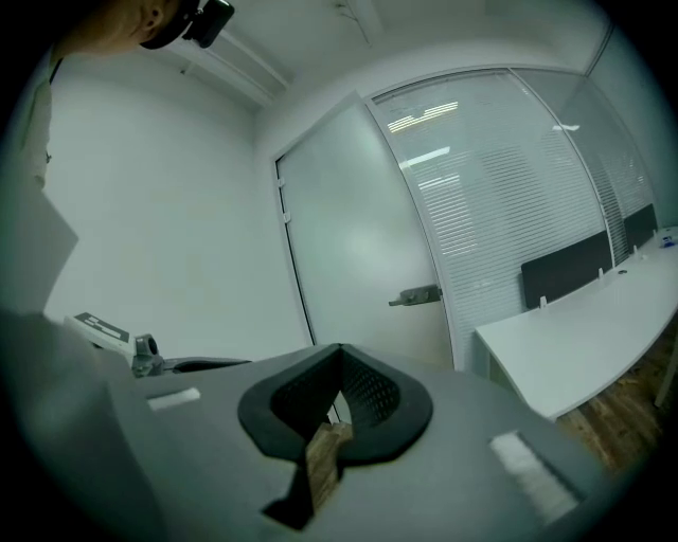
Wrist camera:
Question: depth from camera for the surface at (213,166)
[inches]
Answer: It's 37.7 inches away.

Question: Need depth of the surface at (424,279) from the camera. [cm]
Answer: 76.2 centimeters or so.

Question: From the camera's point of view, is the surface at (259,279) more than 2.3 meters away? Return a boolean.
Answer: false

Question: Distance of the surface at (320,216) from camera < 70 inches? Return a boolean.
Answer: true

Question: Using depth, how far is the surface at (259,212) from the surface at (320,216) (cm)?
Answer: The distance is about 62.8 centimeters.

